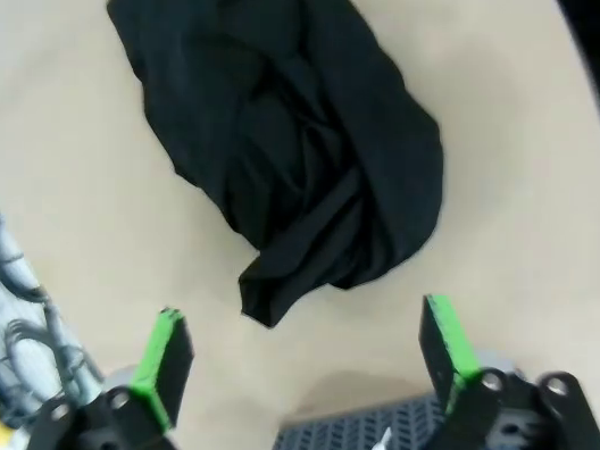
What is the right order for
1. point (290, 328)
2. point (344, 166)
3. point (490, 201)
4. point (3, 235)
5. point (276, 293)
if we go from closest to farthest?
1. point (344, 166)
2. point (276, 293)
3. point (490, 201)
4. point (290, 328)
5. point (3, 235)

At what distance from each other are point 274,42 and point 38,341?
0.733 meters

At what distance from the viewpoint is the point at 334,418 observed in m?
0.409

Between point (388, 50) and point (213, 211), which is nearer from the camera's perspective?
point (388, 50)

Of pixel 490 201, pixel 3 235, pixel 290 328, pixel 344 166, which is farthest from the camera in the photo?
pixel 3 235

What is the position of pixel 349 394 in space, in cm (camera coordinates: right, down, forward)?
(5.0, 17.5, 40.2)

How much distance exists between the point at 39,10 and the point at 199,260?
30.2cm

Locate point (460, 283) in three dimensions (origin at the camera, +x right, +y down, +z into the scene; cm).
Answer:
(14.0, 5.1, 34.1)

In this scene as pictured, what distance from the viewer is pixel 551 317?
33.8cm

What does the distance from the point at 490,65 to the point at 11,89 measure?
17.91 inches

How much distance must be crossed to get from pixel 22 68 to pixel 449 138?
414 millimetres

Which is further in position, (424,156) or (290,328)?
(290,328)

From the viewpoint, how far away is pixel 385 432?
35.4 centimetres

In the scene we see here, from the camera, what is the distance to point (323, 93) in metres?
0.249

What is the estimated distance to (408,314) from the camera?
0.359m

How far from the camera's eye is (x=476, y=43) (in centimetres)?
27.3

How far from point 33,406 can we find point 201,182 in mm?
833

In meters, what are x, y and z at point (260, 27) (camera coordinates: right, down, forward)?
(-0.024, -0.115, 0.224)

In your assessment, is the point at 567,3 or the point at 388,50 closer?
the point at 388,50

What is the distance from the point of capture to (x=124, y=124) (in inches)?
13.38

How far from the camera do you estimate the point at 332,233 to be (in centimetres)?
27.1

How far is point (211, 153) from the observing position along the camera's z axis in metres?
0.264

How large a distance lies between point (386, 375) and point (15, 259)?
24.59 inches
